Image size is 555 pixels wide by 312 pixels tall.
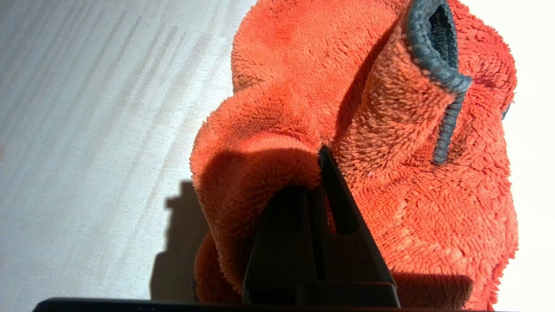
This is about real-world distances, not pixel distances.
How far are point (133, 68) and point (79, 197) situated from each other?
0.08 metres

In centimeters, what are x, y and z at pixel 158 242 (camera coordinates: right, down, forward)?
(-6.4, 4.4, 14.9)

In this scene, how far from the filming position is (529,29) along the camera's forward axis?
15.9cm

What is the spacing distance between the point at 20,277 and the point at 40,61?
5.02 inches

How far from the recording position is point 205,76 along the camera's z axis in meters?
0.17

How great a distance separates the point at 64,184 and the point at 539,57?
0.916 ft

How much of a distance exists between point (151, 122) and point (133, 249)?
72 mm

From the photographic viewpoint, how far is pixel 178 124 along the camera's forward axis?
6.47 inches

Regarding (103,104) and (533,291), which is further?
(103,104)

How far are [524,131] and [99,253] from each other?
236 mm

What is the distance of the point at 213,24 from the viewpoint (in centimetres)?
17.4

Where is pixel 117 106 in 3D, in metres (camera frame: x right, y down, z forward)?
(-0.097, -0.032, 0.169)

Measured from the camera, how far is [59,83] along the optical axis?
172mm

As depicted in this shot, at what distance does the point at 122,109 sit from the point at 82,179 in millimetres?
46

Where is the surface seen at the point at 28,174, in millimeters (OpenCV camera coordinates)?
(-144, 9, 160)

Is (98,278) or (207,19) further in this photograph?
(207,19)

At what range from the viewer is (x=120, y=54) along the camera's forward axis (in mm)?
175

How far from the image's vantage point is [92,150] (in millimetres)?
164

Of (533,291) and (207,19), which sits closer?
(533,291)

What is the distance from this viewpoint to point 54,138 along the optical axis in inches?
6.50
